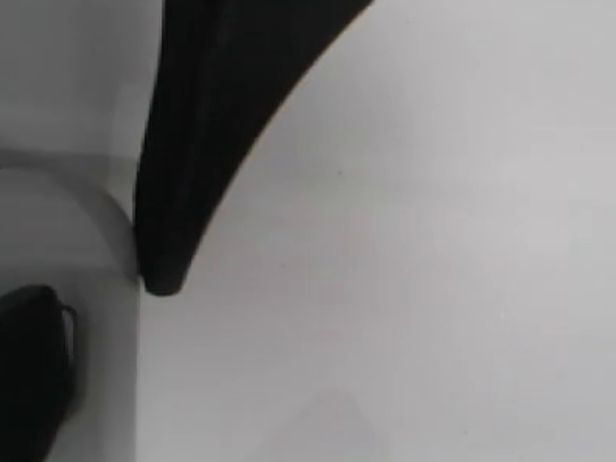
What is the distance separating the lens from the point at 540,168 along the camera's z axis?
0.196m

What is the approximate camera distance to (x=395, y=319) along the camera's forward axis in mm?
178

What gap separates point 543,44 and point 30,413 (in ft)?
0.513

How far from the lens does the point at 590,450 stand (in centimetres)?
18.5

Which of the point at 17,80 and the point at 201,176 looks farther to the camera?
the point at 17,80

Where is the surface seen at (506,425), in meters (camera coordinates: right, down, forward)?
(0.046, 0.045, 0.180)

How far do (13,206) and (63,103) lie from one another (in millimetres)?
38

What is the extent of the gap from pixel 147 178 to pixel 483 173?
0.301 feet

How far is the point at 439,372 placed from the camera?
0.178 metres

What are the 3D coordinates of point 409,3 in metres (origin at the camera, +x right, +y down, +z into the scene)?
(0.026, -0.059, 0.195)

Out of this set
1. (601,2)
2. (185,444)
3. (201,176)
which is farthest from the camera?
(601,2)

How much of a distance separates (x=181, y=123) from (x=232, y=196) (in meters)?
0.054

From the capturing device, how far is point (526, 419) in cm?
18.2

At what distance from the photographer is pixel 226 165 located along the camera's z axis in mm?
121

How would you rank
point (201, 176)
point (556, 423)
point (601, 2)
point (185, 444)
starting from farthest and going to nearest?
point (601, 2) > point (556, 423) > point (185, 444) > point (201, 176)

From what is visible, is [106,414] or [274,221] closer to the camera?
[106,414]

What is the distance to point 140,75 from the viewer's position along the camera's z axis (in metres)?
0.172

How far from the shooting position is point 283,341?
6.70 inches

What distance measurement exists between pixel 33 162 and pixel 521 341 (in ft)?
0.386

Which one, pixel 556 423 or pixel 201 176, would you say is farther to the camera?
pixel 556 423

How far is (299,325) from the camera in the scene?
17.2 centimetres

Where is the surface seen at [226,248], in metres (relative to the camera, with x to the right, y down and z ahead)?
(-0.018, 0.004, 0.170)

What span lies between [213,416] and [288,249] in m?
0.038
